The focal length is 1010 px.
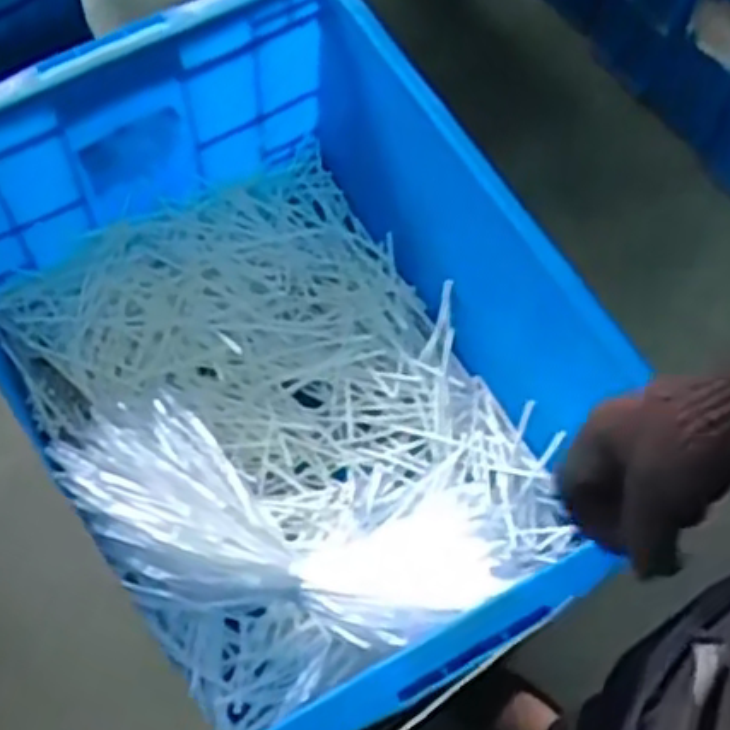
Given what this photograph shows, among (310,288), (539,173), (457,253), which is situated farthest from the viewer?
(539,173)

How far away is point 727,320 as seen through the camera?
1.365m

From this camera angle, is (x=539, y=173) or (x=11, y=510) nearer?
(x=11, y=510)

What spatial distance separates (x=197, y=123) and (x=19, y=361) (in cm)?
25.8

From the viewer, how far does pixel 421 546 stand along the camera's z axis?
0.747 meters

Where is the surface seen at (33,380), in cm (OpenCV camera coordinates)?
(-28.3, 1.3, 84.1)

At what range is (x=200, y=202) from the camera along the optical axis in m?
0.911

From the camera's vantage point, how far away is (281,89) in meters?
0.885

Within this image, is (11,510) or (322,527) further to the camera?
(322,527)

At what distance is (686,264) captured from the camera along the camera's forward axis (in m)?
1.352

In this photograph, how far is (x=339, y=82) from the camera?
2.830ft

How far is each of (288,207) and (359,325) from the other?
0.130 m

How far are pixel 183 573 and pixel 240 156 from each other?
1.280 feet

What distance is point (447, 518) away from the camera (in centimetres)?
75.7

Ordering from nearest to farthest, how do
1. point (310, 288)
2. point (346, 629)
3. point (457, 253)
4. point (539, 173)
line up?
point (346, 629) → point (457, 253) → point (310, 288) → point (539, 173)

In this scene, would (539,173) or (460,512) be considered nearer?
(460,512)

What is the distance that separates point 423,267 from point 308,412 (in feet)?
0.530

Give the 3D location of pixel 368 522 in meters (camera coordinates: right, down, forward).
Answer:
(0.002, 0.128, 0.833)

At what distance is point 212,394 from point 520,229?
12.29 inches

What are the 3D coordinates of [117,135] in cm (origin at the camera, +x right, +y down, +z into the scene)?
(-21.1, -19.5, 83.9)

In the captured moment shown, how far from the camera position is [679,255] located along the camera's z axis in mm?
1354

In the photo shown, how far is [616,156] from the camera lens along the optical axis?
1377 mm

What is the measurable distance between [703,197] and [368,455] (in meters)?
0.735
